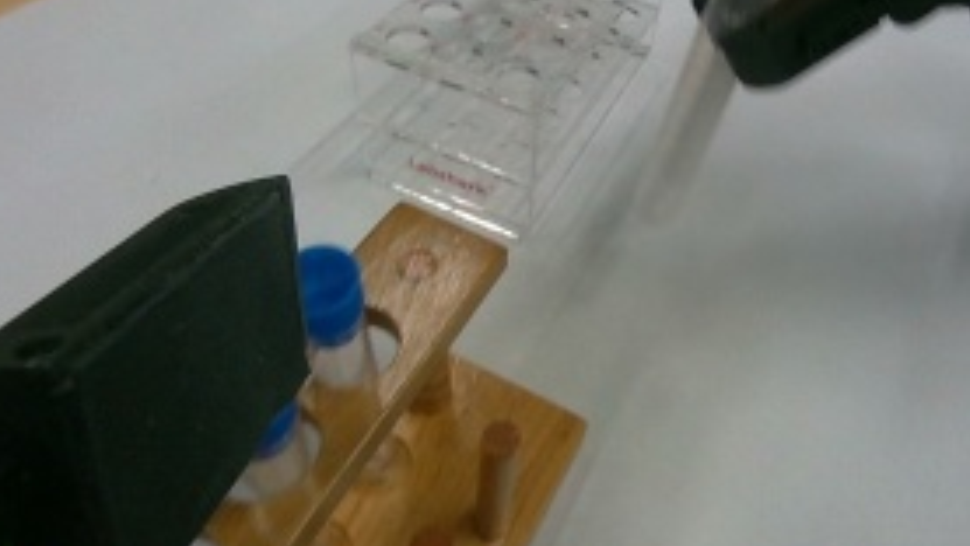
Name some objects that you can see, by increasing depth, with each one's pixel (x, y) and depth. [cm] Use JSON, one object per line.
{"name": "blue-capped test tube", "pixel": [285, 453], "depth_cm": 14.5}
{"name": "blue-capped test tube", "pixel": [330, 292], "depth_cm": 14.9}

